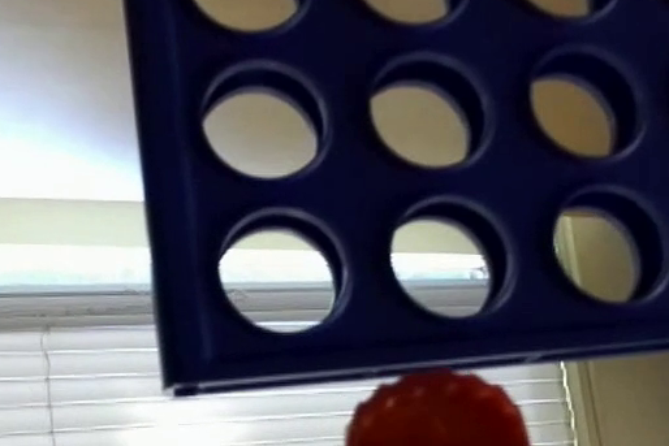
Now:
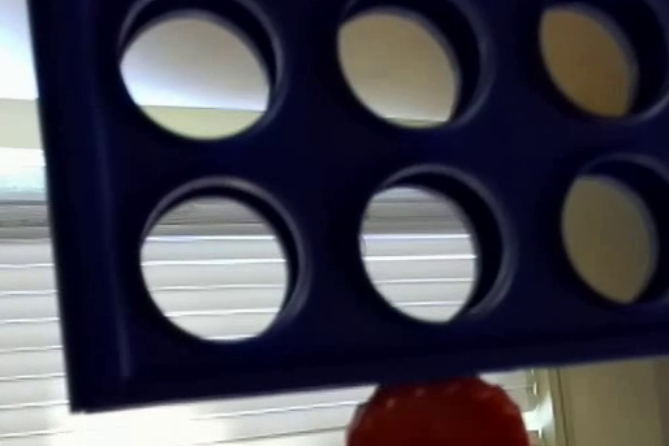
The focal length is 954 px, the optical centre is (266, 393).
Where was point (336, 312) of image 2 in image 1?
[375, 312]
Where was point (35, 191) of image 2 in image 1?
[99, 281]
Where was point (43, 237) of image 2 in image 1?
[106, 324]
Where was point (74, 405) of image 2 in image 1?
[166, 384]
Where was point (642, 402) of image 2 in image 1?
out of view
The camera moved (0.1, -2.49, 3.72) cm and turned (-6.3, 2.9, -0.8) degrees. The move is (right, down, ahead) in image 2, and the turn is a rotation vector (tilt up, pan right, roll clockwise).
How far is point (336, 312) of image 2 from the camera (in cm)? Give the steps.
In image 1: (375, 312)
Lens distortion: small
Corrected for the turn = (375, 312) rotated by (6.3, -2.9, 0.8) degrees = (329, 207)
Disparity in y = 207 - 312 = -105 px
Pixels from centre = 207 - 393 = -186 px
Depth = (focal length × move down - pixels from centre × move ahead) / disparity = (954 × (-2.49) - (-186) × 3.72) / (-105) = (-2375.46 - (-691.92)) / (-105) = -1683.54 / (-105) = 16.0 cm
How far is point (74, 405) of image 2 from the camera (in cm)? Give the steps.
In image 1: (166, 384)
Lens distortion: small
Corrected for the turn = (166, 384) rotated by (6.3, -2.9, 0.8) degrees = (117, 276)
Disparity in y = 276 - 405 = -129 px
Pixels from centre = 276 - 393 = -117 px
Depth = (focal length × move down - pixels from centre × move ahead) / disparity = (954 × (-2.49) - (-117) × 3.72) / (-129) = (-2375.46 - (-435.24)) / (-129) = -1940.22 / (-129) = 15.0 cm
